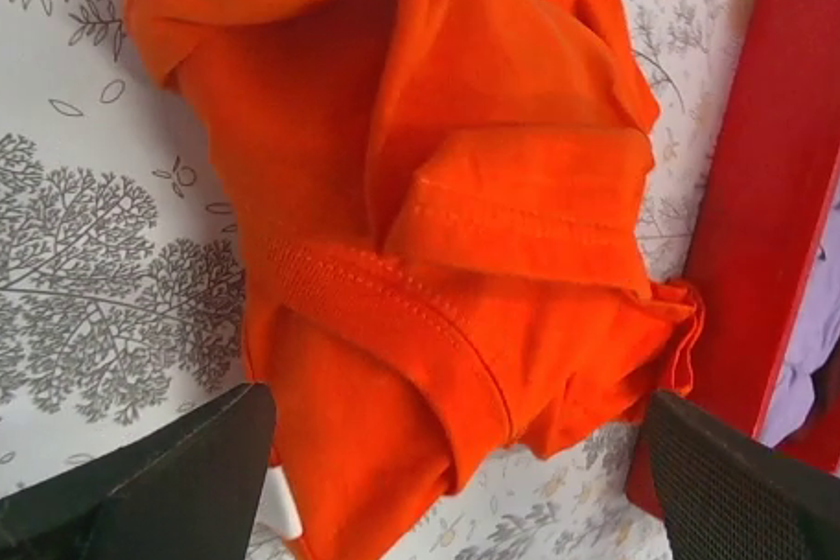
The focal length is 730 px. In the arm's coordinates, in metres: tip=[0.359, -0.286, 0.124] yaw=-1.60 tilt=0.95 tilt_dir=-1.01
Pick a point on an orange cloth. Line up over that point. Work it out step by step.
Orange cloth: at (430, 113)
Where the gripper would land: (187, 287)
Error right in the image ≈ 0.043 m
Error up in the image ≈ 0.050 m
Image right, in the arm's axes = (cos(yaw), sin(yaw)) = (cos(-1.60), sin(-1.60)) = (-0.029, -1.000)
Image up, in the arm's axes = (-sin(yaw), cos(yaw)) = (1.000, -0.029)
Move = error right × image right + error up × image up = 0.043 × (-0.029, -1.000) + 0.050 × (1.000, -0.029) = (0.049, -0.044) m
New position = tip + move = (0.359, -0.286) + (0.049, -0.044) = (0.408, -0.330) m
Distance to move = √(0.049² + (-0.044)²) = 0.066 m
Lined up to begin with (within 0.02 m)? 0.066 ≥ 0.02, so no
